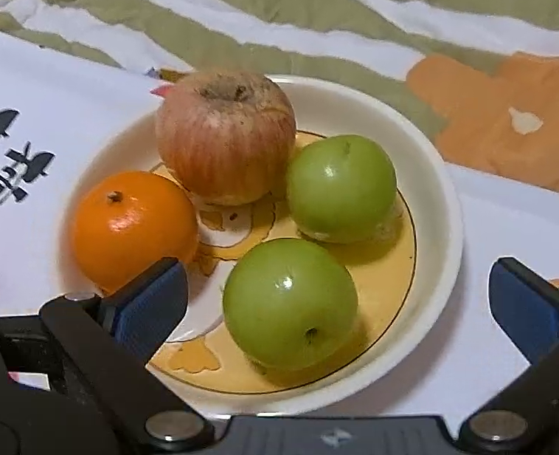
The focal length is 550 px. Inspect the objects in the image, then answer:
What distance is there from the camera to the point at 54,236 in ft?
0.846

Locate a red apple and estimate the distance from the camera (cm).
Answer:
(225, 137), 24.8 cm

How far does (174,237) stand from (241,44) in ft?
1.747

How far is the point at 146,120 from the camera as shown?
306 millimetres

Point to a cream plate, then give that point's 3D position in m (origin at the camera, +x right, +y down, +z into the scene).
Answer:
(445,191), at (0.078, -0.016, 0.252)

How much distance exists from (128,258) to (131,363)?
0.166 metres

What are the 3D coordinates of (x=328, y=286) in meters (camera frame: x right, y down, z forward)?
(0.018, 0.023, 0.209)

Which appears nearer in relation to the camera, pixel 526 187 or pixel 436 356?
pixel 436 356

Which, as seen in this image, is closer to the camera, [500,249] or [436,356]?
[436,356]

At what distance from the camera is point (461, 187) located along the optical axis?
31.3 centimetres

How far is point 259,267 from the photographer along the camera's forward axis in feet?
0.718

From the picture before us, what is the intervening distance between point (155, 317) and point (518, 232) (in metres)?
0.221

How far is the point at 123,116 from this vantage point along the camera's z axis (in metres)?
0.361

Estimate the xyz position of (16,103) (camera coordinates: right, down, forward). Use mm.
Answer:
(-205, -87, 382)

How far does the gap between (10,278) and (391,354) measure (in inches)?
8.38

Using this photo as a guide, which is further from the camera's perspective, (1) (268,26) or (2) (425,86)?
(1) (268,26)

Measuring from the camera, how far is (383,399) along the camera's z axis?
9.09 inches

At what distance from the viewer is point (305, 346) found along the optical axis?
21.0cm

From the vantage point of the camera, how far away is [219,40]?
724 mm
